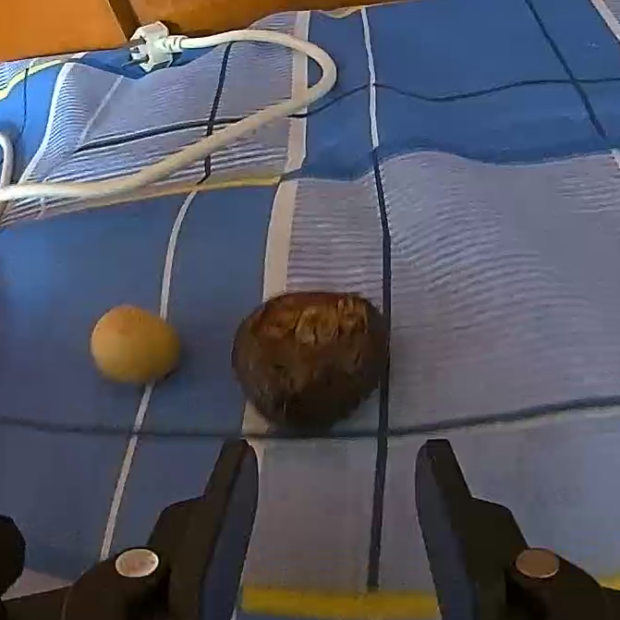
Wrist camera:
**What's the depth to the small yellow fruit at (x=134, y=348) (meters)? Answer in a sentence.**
The depth of the small yellow fruit at (x=134, y=348) is 0.167 meters.

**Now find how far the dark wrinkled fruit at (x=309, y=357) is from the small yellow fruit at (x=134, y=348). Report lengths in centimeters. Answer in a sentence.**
The 3D distance between the small yellow fruit at (x=134, y=348) and the dark wrinkled fruit at (x=309, y=357) comes to 5.8 centimeters.

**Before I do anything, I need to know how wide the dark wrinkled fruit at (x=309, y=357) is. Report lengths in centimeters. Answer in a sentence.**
The dark wrinkled fruit at (x=309, y=357) has a width of 4.2 centimeters.

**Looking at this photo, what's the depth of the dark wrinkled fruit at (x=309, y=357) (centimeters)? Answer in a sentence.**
The dark wrinkled fruit at (x=309, y=357) has a depth from the camera of 14.8 centimeters.

